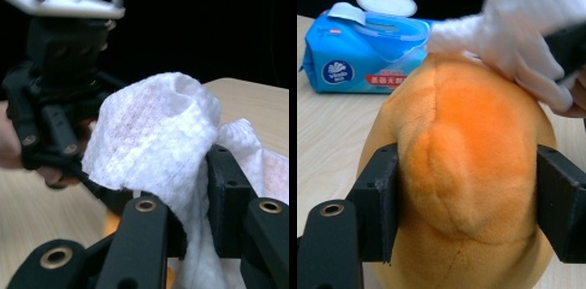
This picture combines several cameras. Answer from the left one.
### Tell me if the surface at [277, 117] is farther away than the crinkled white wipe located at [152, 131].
yes

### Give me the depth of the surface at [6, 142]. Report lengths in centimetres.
around 22.8 cm

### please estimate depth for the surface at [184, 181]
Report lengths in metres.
around 0.081 m

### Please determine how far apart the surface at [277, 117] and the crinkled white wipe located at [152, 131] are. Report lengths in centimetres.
around 44.0 cm

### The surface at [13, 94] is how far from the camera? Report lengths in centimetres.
around 17.8 cm

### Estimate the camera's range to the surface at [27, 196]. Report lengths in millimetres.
around 365 mm

